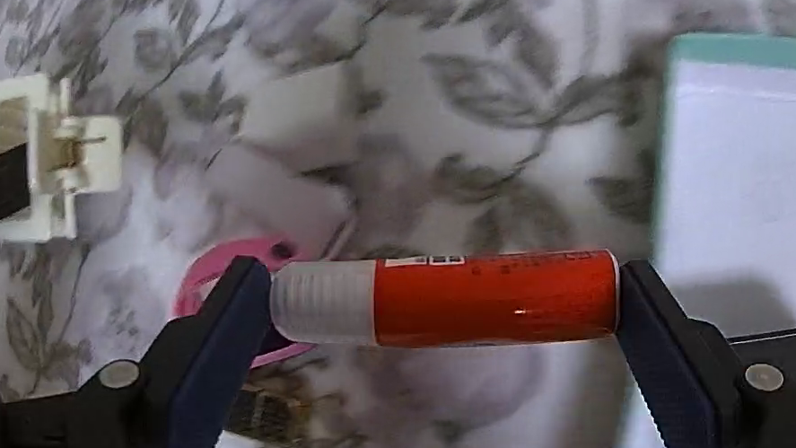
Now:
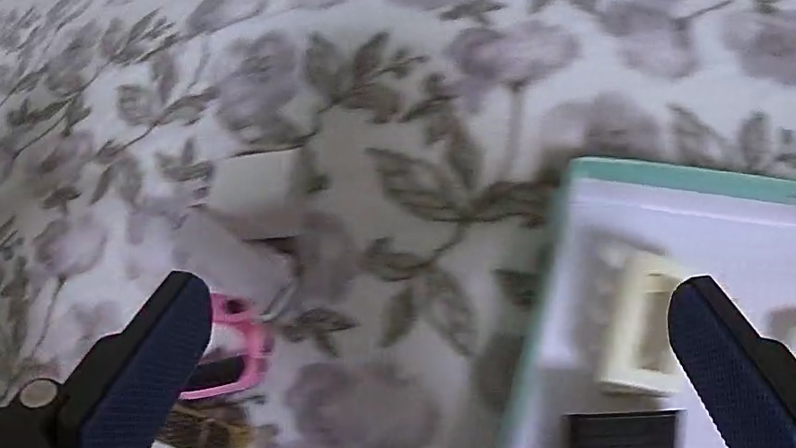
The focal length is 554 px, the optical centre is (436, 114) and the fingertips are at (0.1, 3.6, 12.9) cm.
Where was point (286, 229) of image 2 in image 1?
[338, 155]
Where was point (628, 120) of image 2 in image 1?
[716, 1]
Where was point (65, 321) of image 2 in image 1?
[93, 296]
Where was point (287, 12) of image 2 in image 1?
out of view
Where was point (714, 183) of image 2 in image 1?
out of view
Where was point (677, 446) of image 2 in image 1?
out of view
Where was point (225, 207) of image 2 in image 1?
[265, 137]
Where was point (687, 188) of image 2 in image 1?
out of view
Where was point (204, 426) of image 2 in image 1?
[258, 401]
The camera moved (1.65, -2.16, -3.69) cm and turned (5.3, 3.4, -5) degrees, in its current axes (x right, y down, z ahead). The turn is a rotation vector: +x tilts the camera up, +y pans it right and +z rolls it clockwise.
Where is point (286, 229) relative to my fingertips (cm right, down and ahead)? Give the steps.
Same point in image 1: (338, 155)
Lens distortion: too large to triangulate
Depth by eye ≈ 24.4 cm
Right of the camera ≈ -6.9 cm
Down from the camera ≈ 5.3 cm
From the fingertips = (right, down, depth) − fingertips = (-6.9, 5.3, 24.4) − (0.1, 3.6, 12.9) = (-7.0, 1.7, 11.5) cm
Between the fingers? no
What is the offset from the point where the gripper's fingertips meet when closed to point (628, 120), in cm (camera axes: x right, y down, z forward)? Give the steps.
Same point in image 1: (716, 1)
Lens distortion: too large to triangulate
Depth by eye ≈ 26.1 cm
Right of the camera ≈ 9.5 cm
Down from the camera ≈ 0.3 cm
From the fingertips = (right, down, depth) − fingertips = (9.5, 0.3, 26.1) − (0.1, 3.6, 12.9) = (9.4, -3.3, 13.2) cm
Between the fingers? no
